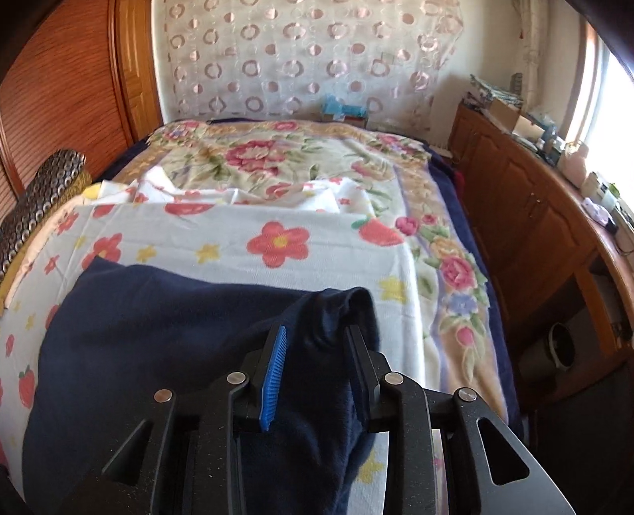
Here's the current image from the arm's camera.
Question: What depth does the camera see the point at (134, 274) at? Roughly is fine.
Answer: approx. 7 in

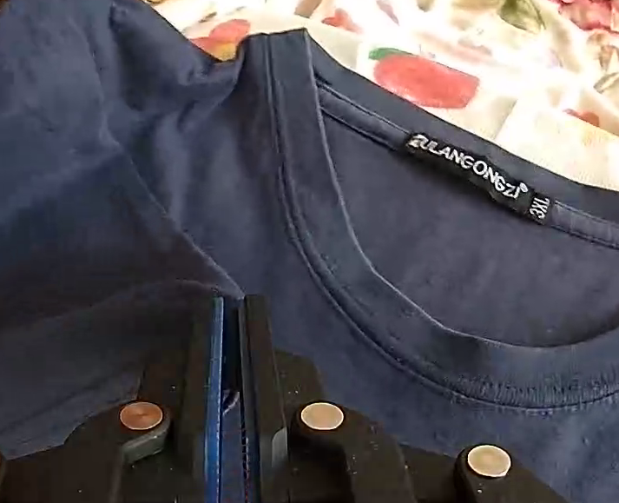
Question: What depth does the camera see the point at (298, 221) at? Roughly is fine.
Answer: approx. 6 in

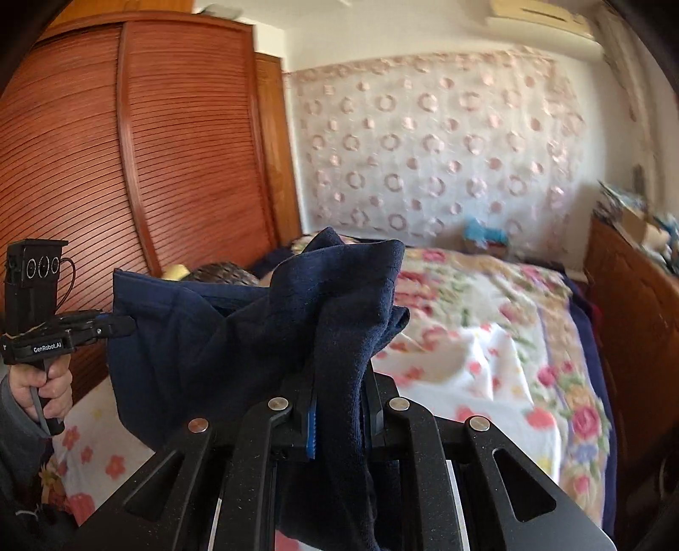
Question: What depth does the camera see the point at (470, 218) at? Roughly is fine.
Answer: approx. 67 in

